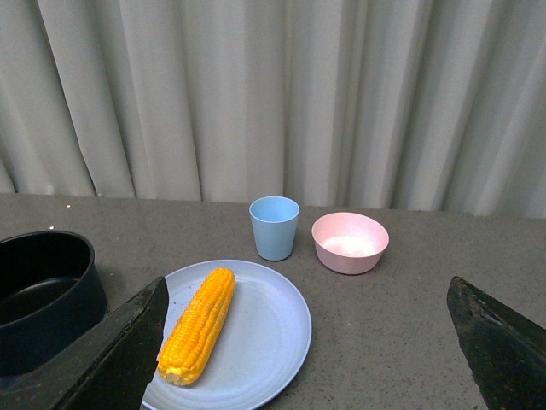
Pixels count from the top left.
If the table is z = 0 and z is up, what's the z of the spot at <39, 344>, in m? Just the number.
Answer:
0.037
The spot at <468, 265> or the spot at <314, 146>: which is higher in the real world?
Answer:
spot at <314, 146>
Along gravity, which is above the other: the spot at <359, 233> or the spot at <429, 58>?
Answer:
spot at <429, 58>
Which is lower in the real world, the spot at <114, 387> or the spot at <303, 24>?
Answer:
spot at <114, 387>
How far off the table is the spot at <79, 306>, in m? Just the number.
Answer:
0.053
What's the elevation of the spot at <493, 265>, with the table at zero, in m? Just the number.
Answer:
0.000
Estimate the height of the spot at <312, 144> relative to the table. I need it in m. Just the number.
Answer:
0.125
